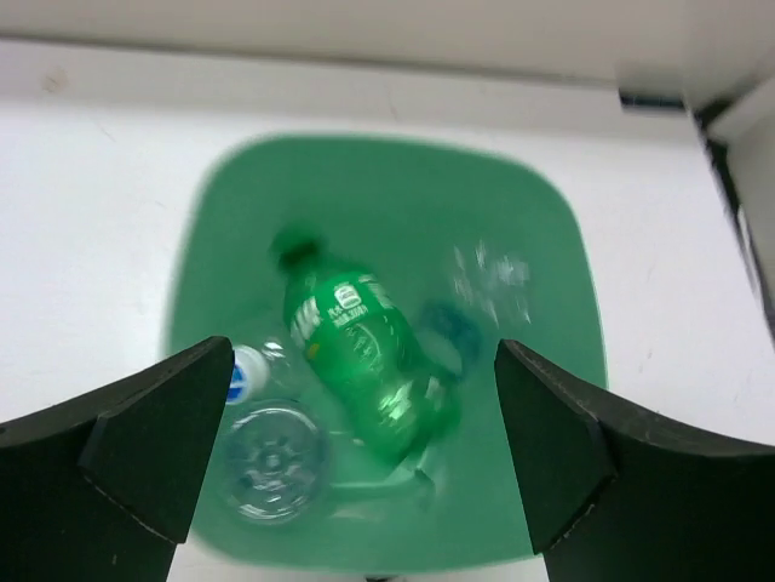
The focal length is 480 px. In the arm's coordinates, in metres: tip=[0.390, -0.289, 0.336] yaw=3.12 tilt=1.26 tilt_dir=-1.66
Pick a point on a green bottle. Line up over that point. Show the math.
Green bottle: pixel (359, 344)
Where the gripper would land: (296, 435)
Error right in the picture ~ 0.016 m
Error up in the picture ~ 0.028 m
Picture right, in the arm's axes = (cos(yaw), sin(yaw)) = (cos(3.12), sin(3.12)) = (-1.000, 0.022)
Picture up, in the arm's axes = (-sin(yaw), cos(yaw)) = (-0.022, -1.000)
Move = error right * picture right + error up * picture up = 0.016 * (-1.000, 0.022) + 0.028 * (-0.022, -1.000) = (-0.017, -0.028) m
Target = tip + move = (0.390, -0.289) + (-0.017, -0.028) = (0.373, -0.317) m
Distance to move = sqrt((-0.017)**2 + (-0.028)**2) = 0.033 m
Lined up before the move (within 0.02 m)? 0.033 >= 0.02, so no
